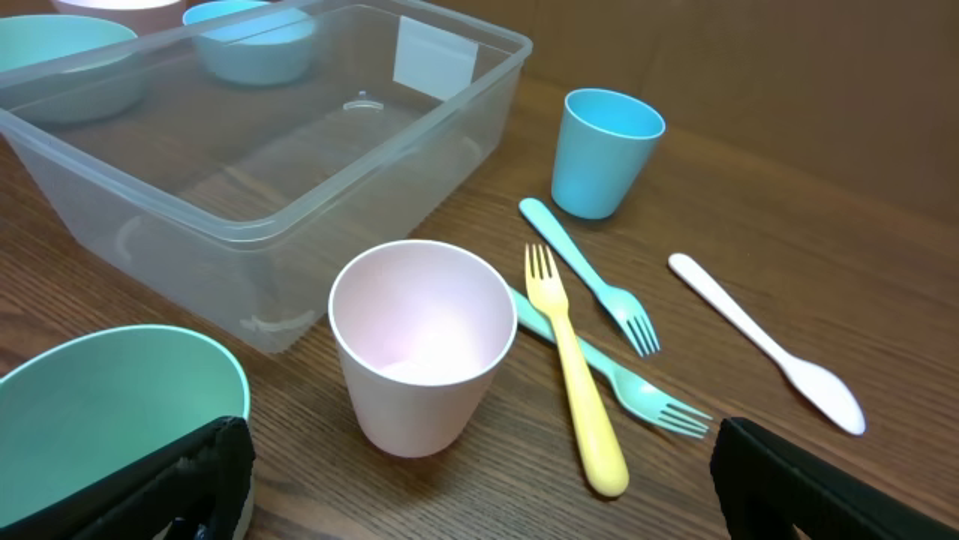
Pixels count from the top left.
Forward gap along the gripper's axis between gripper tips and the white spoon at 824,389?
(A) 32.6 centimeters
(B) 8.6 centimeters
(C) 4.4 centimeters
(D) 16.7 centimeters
D
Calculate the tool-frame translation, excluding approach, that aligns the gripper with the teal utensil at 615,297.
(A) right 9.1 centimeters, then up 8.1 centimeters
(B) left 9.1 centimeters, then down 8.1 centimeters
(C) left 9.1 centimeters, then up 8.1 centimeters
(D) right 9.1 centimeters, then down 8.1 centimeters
D
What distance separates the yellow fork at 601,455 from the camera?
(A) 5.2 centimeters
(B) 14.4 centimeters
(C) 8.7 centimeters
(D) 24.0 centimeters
D
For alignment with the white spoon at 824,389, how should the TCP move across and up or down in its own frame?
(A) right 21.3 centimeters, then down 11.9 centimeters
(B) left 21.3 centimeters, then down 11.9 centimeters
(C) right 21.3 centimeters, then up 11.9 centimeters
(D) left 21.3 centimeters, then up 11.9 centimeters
A
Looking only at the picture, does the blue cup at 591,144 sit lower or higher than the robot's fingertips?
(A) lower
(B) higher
B
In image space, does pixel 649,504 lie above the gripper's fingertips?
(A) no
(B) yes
A
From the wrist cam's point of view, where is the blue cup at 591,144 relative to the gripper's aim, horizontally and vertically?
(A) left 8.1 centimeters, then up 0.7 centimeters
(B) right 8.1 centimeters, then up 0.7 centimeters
B
